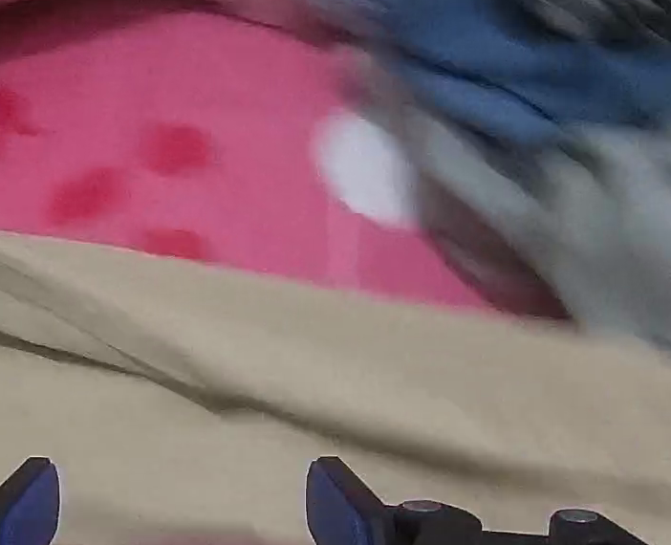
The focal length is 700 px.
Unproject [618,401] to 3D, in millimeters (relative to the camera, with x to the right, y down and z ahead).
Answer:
(160, 69, 368)

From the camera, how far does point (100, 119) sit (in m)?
0.458

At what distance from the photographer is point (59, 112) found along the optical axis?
0.460m

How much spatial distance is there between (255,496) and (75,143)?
0.877ft

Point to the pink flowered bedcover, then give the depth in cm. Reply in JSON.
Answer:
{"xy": [153, 145], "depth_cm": 44.9}

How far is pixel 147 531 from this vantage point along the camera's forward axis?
0.978 ft

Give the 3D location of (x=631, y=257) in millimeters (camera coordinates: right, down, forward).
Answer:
(153, -8, 341)

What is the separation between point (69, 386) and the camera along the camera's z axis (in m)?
0.337

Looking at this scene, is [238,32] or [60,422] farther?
[238,32]

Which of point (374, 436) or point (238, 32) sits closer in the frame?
point (374, 436)

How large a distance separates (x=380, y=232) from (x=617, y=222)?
5.76 inches

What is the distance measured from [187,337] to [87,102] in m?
0.211

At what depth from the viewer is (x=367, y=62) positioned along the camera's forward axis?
469 mm

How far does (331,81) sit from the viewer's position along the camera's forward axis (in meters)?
0.493

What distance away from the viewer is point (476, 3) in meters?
0.391

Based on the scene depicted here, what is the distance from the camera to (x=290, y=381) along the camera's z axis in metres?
0.353

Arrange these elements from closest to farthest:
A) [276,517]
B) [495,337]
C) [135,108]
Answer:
[276,517], [495,337], [135,108]

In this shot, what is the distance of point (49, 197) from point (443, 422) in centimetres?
27.4
